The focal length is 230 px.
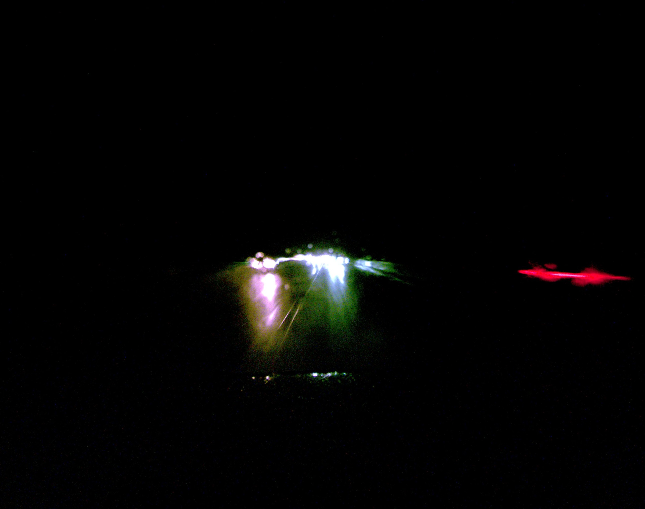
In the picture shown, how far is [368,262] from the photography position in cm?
2322

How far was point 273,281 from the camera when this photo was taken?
15.0 m

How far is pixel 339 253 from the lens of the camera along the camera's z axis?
3.75 metres

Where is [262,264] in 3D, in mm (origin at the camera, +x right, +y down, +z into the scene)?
(-6381, 773, 23641)

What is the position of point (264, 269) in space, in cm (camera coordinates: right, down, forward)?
(-616, 130, 2360)

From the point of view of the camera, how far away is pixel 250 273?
23.4 meters

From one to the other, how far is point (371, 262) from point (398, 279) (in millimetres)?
9400

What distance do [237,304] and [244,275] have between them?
1226 centimetres

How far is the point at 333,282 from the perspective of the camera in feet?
43.8

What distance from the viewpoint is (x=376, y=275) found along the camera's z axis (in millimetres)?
17061

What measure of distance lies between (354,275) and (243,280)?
8.35m

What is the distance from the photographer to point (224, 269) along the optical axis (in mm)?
26128

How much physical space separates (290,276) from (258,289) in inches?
252

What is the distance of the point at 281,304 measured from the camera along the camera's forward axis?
7.87 m

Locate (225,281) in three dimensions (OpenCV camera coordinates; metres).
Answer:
(-6.93, 1.70, 15.92)

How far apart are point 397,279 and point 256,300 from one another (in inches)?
315

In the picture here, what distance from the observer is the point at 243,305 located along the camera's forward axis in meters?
7.93

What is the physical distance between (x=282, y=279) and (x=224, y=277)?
568 centimetres
